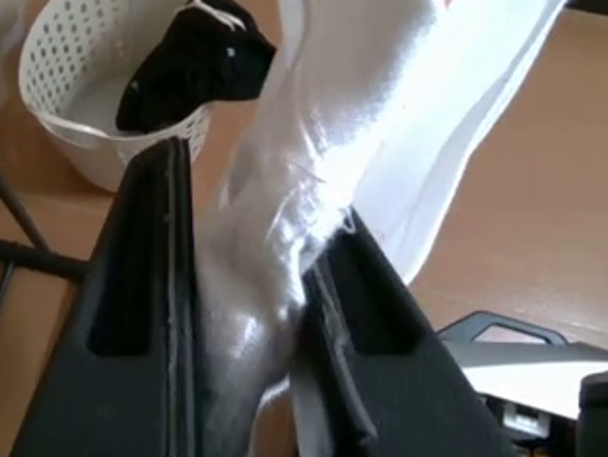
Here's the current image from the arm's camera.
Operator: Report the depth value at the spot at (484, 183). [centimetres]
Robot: 158.8 centimetres
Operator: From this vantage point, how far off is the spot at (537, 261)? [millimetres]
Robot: 1530 millimetres
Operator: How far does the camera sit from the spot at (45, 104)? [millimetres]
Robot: 1231 millimetres
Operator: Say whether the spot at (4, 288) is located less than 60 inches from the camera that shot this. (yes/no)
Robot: yes
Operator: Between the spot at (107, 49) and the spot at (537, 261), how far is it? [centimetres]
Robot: 107.2 centimetres
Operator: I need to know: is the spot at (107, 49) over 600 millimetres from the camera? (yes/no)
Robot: yes
